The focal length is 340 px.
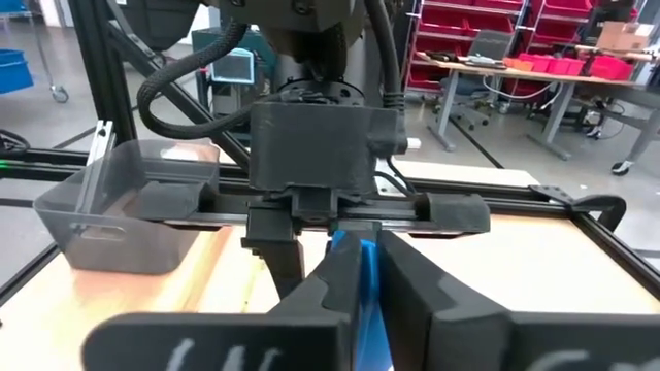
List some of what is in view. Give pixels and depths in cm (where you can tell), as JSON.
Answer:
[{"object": "cup", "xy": [370, 299], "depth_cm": 8.9}, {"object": "basket", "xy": [123, 215]}]

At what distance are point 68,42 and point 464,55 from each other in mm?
4697

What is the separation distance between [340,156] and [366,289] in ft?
0.19

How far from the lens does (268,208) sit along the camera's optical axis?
0.553 ft

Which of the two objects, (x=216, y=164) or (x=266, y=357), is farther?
(x=216, y=164)

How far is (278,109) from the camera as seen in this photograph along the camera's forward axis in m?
0.13

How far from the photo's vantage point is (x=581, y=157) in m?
2.98

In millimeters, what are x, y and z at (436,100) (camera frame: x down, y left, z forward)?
(-1003, -1220, 3847)

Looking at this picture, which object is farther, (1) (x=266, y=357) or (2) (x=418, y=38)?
(2) (x=418, y=38)

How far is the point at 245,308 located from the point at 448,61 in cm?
312.5

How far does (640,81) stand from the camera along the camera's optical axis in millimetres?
2684

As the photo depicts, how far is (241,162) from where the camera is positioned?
491 millimetres

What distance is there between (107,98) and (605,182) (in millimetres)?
3224

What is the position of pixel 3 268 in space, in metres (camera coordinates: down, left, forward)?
(0.091, 0.367, 0.370)

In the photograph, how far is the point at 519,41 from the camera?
3.63 metres

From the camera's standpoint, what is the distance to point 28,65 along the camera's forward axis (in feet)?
10.00

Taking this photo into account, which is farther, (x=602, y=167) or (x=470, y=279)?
(x=602, y=167)

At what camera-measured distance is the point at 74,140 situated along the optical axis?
252.0 centimetres
